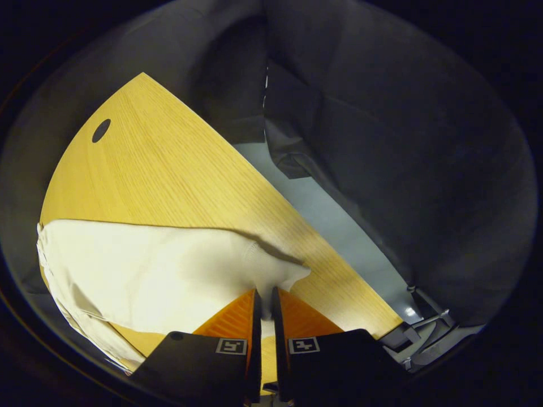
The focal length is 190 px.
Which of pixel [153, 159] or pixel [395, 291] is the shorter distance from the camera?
pixel [153, 159]
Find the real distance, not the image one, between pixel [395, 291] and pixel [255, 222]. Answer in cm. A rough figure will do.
139 centimeters
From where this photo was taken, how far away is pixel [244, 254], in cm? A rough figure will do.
15 centimeters
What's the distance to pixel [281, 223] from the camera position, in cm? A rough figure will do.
16 centimeters
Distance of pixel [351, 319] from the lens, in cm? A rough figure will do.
14 centimeters
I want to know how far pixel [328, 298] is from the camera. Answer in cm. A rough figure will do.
14 centimeters
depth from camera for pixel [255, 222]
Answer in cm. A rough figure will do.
16 centimeters
